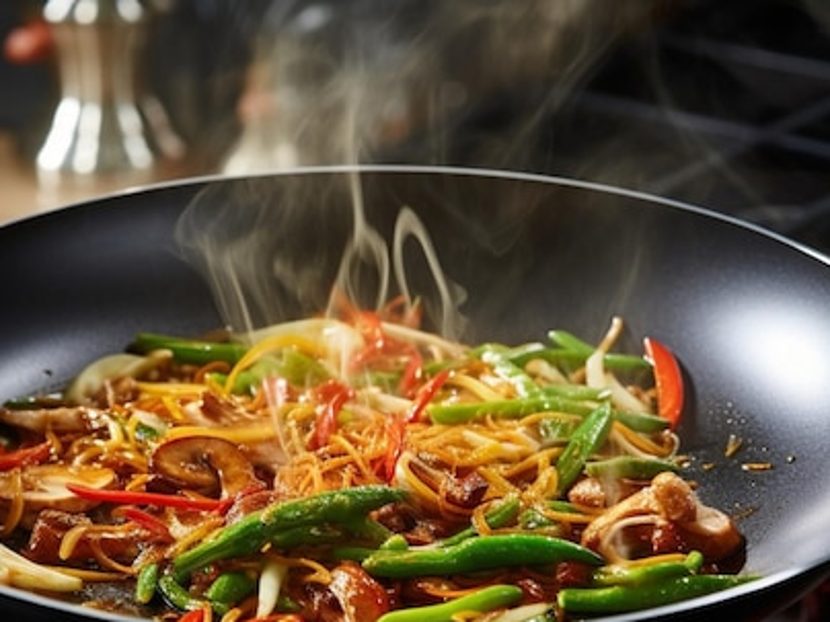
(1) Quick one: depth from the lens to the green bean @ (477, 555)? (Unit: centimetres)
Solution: About 71.6 cm.
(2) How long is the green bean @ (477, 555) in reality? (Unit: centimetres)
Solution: Probably 6.3 cm.
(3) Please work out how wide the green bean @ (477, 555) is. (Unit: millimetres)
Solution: Somewhere near 8 mm.
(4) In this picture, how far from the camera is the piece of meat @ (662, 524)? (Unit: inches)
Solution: About 28.7 in from the camera.
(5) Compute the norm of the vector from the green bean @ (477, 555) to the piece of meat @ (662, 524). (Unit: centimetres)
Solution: About 5.2 cm apart.
